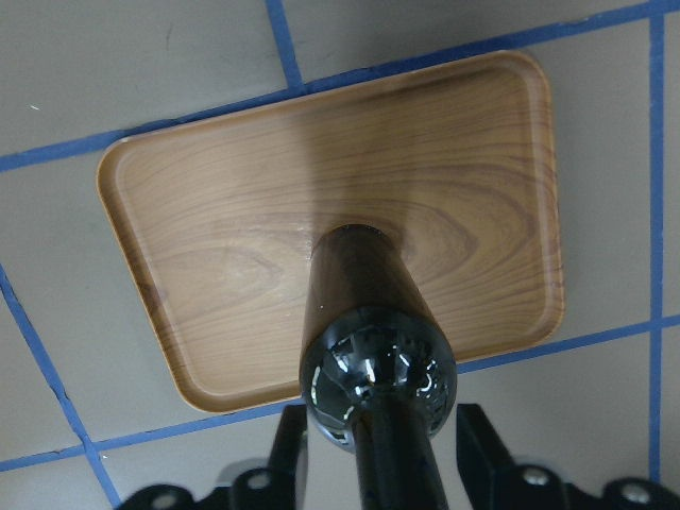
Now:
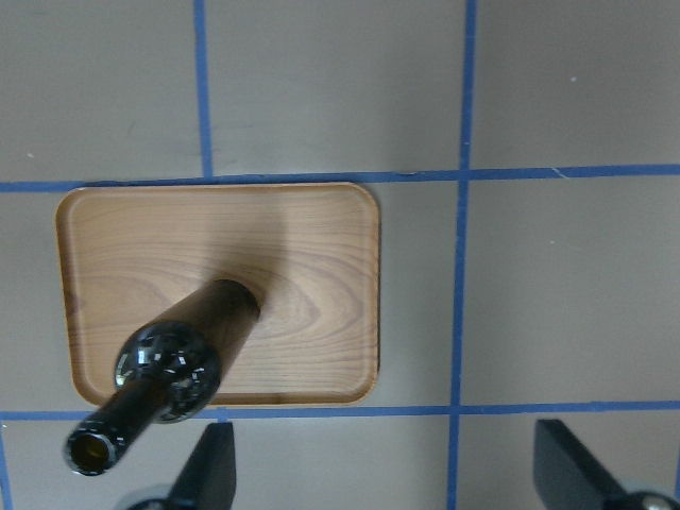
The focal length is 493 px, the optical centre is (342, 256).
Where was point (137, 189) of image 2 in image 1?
[202, 125]
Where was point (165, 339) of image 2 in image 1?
[364, 337]
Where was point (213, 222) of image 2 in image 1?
[315, 150]
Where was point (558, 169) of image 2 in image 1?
out of view
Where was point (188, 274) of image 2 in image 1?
[296, 227]
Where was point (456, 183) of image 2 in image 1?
[646, 22]
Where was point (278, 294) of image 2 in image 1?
[420, 229]
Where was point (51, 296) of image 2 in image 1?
[121, 294]
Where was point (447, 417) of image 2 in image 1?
[647, 334]
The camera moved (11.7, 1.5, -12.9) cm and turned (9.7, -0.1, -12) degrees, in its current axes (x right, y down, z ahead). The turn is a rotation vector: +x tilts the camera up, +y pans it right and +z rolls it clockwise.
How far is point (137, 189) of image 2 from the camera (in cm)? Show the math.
Same point in image 1: (202, 125)
Lens distortion: small
With the camera's turn undone = (202, 125) rotated by (-9.7, 0.1, 12) degrees = (228, 186)
Disparity in x = 228 - 137 = 91 px
Pixels from centre = 228 - 342 = -114 px
Depth = (focal length * move right - pixels from centre * move ahead) / disparity = (493 * 11.7 - (-114) * (-12.9)) / 91 = (5768.1 - 1470.6) / 91 = 4297.5 / 91 = 47.2 cm
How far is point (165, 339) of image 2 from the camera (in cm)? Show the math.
Same point in image 1: (364, 337)
Lens distortion: small
With the camera's turn undone = (364, 337) rotated by (-9.7, 0.1, 12) degrees = (339, 429)
Disparity in x = 339 - 165 = 174 px
Pixels from centre = 339 - 342 = -3 px
Depth = (focal length * move right - pixels from centre * move ahead) / disparity = (493 * 11.7 - (-3) * (-12.9)) / 174 = (5768.1 - 38.7) / 174 = 5729.4 / 174 = 32.9 cm
